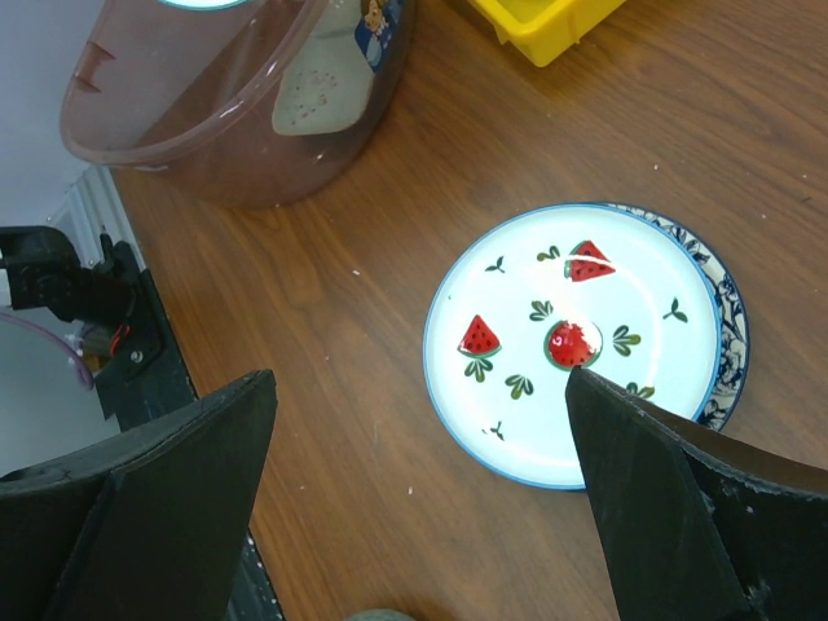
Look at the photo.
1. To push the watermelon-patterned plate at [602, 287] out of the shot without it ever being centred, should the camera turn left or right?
left
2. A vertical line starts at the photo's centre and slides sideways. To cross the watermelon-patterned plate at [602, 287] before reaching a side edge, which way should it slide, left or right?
right
